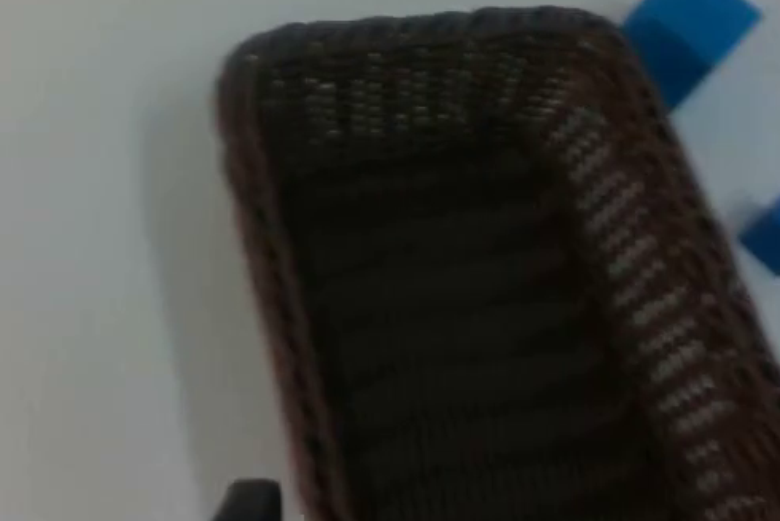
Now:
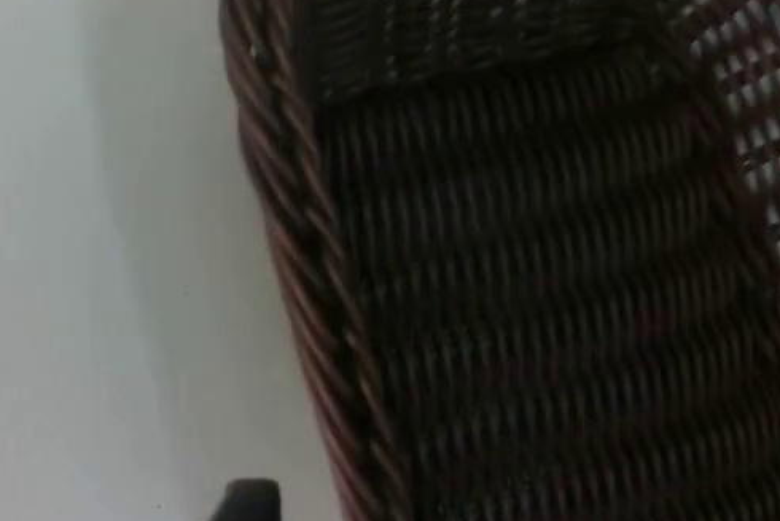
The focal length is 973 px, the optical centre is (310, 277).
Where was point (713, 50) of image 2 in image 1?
[558, 143]
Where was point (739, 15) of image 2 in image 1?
[571, 117]
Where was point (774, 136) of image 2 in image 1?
[603, 200]
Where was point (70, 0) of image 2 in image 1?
[126, 119]
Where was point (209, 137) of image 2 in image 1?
[212, 200]
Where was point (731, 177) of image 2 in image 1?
[574, 225]
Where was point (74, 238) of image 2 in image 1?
[120, 256]
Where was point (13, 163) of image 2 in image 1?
[84, 210]
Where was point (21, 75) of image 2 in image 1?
[92, 160]
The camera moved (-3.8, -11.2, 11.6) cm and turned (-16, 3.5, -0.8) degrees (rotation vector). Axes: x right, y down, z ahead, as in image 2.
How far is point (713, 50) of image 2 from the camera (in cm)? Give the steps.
In image 1: (558, 143)
Lens distortion: small
Corrected for the turn = (558, 143) rotated by (16, -3.5, 0.8) degrees = (517, -145)
Disparity in x = 517 - 713 = -196 px
Pixels from centre = 517 - 310 = 207 px
Depth = (focal length * move right - pixels from centre * move ahead) / disparity = (973 * (-3.8) - 207 * 11.6) / (-196) = (-3697.4 - 2401.2) / (-196) = -6098.6 / (-196) = 31.1 cm
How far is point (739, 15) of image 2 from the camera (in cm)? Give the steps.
In image 1: (571, 117)
Lens distortion: small
Corrected for the turn = (571, 117) rotated by (16, -3.5, 0.8) degrees = (533, -175)
Disparity in x = 533 - 739 = -206 px
Pixels from centre = 533 - 310 = 223 px
Depth = (focal length * move right - pixels from centre * move ahead) / disparity = (973 * (-3.8) - 223 * 11.6) / (-206) = (-3697.4 - 2586.8) / (-206) = -6284.2 / (-206) = 30.5 cm
